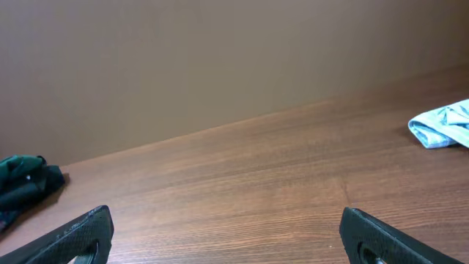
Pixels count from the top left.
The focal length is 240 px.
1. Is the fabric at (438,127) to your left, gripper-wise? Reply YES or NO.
NO.
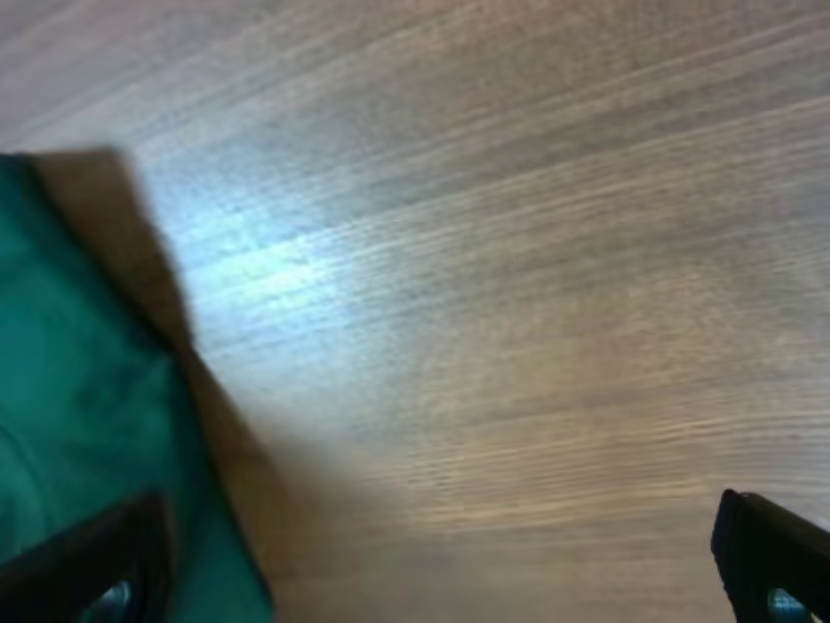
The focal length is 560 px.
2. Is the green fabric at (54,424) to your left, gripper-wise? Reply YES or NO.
YES.
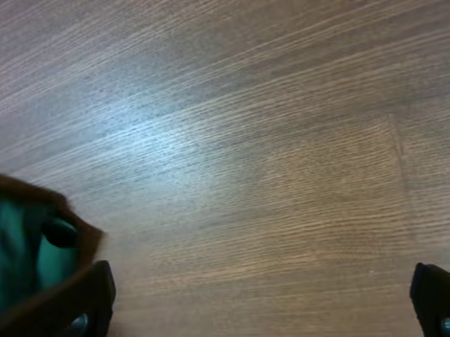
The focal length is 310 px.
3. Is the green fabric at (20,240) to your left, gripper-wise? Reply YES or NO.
YES.
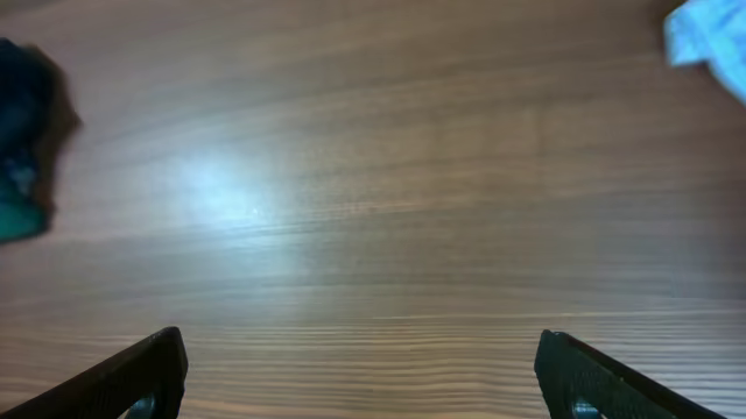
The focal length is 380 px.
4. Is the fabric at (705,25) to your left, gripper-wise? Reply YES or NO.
NO.
